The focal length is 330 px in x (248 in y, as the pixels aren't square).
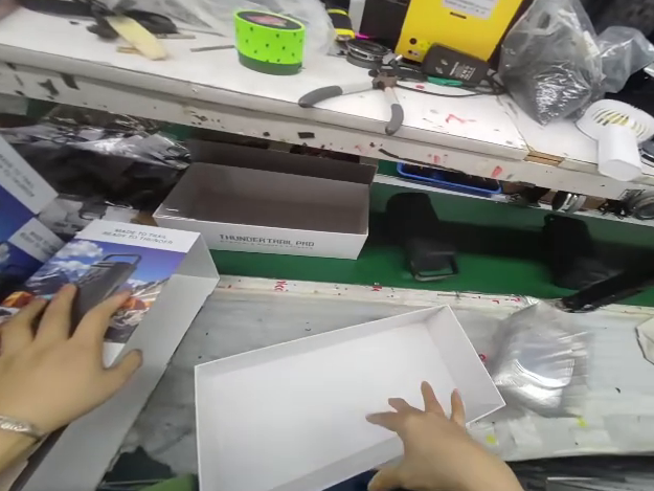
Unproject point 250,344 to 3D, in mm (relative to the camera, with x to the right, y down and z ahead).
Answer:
(-110, 202, 590)

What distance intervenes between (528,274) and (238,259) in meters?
0.64

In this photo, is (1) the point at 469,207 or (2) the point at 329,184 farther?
(1) the point at 469,207

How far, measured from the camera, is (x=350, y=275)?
69.6cm

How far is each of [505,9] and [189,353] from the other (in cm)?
74.2

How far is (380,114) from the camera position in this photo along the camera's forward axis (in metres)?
0.29

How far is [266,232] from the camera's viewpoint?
0.66 m

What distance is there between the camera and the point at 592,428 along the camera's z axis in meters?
0.52

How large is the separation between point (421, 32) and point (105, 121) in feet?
2.69

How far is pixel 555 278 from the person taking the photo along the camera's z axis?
0.72 metres

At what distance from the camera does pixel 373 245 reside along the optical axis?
748mm

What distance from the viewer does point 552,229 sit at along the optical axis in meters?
0.77

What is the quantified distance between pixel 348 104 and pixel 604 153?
27.7 centimetres

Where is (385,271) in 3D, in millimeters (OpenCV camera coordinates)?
(126, 72, 699)

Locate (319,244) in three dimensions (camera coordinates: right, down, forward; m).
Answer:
(-0.010, -0.004, 0.670)

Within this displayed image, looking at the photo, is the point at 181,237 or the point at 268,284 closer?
the point at 181,237

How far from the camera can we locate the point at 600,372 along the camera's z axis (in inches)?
23.02

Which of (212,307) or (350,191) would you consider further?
(350,191)

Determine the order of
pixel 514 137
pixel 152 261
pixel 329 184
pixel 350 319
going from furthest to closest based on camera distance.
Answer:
pixel 329 184
pixel 350 319
pixel 152 261
pixel 514 137

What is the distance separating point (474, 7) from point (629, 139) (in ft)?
0.90

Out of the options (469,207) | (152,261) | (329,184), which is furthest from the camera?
(469,207)

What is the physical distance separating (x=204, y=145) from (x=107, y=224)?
293 millimetres

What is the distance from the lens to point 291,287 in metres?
0.67
